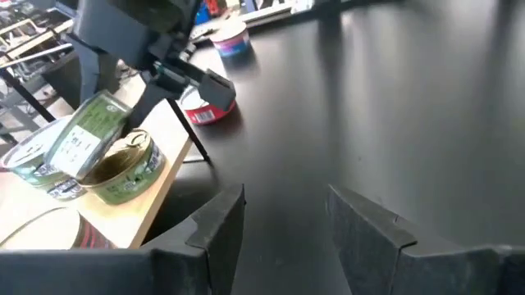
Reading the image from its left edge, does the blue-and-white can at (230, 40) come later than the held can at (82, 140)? Yes
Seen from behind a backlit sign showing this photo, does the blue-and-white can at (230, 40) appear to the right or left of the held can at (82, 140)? Left
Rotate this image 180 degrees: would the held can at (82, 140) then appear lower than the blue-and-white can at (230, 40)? No
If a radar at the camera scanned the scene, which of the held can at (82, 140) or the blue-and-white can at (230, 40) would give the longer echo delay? The blue-and-white can
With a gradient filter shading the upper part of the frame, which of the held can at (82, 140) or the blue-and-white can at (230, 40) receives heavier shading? The blue-and-white can
